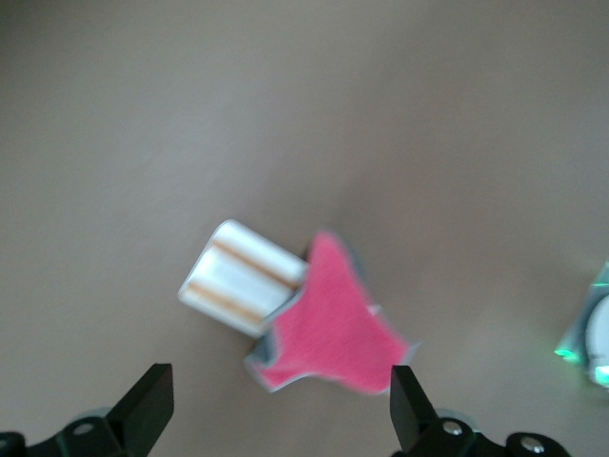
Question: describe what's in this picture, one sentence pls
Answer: A blurry view of a crumpled pink cloth with grey edges next to a white block-like object with two tan stripes on a plain brownish-grey surface, with black gripper fingers at the bottom and part of a grey and white object with green glowing spots at the right edge.

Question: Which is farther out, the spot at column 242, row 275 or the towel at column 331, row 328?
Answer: The spot at column 242, row 275, by depth.

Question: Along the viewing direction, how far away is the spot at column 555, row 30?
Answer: Somewhere near 0.565 meters.

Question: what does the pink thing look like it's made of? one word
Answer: Fabric

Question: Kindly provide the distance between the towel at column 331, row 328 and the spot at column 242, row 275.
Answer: Close to 0.131 meters.

